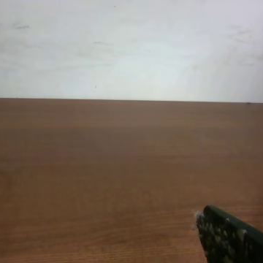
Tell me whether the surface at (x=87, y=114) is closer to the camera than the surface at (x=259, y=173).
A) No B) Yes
A
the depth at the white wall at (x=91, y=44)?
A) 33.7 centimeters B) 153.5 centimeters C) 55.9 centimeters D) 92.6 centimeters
C
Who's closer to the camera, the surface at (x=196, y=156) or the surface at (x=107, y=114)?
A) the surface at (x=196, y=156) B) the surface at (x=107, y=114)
A
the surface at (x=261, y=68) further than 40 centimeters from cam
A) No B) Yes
B
